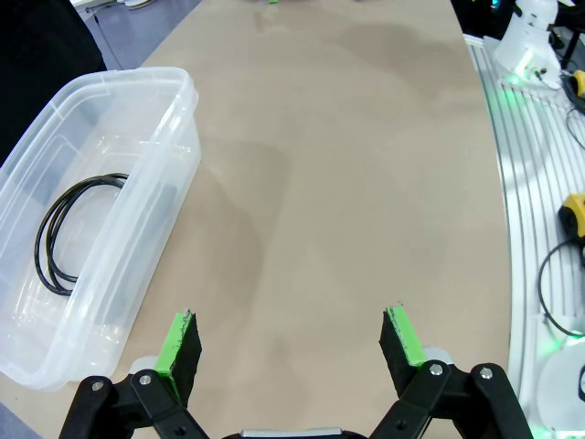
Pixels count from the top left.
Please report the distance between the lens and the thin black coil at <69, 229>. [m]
Roughly 0.345 meters.
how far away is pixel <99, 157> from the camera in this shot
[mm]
Roughly 395 millimeters.
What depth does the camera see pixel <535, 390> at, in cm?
Roughly 34.9 centimeters.
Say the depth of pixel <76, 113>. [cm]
Roughly 35.3 centimeters.
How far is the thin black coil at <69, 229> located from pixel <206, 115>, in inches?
Roughly 9.4 inches.
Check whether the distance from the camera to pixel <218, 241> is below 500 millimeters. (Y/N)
Y.
